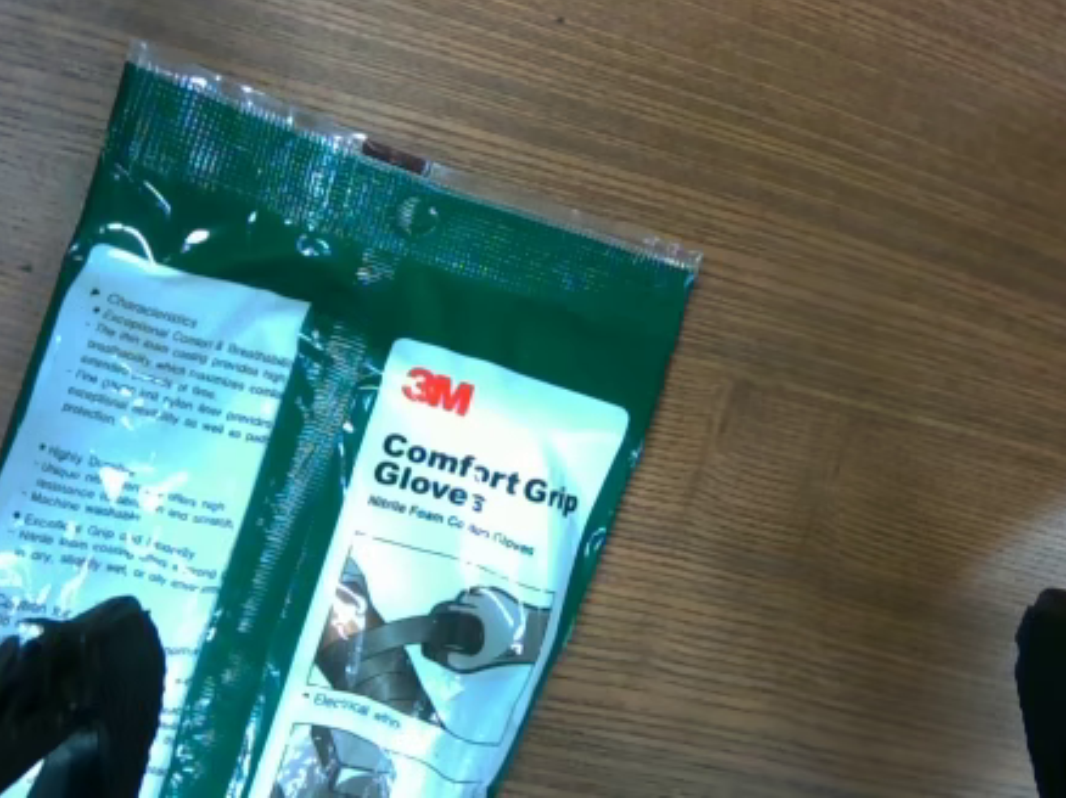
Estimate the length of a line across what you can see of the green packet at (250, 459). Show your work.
True size ~ 14.2 cm
Endpoints: (27, 375), (585, 586)
Size in the image = sqrt((585 - 27)**2 + (586 - 375)**2) = 597 px
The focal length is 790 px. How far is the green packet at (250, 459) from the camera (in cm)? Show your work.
Distance from the camera = focal length * true size / size in the image = 790 * 14.2 / 597 = 18.8 cm
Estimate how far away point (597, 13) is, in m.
0.212
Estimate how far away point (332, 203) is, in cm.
19.7
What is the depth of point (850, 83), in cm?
22.8
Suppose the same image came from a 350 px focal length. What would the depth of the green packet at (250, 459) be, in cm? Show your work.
Distance from the camera = focal length * true size / size in the image = 350 * 14.2 / 597 = 8.3 cm
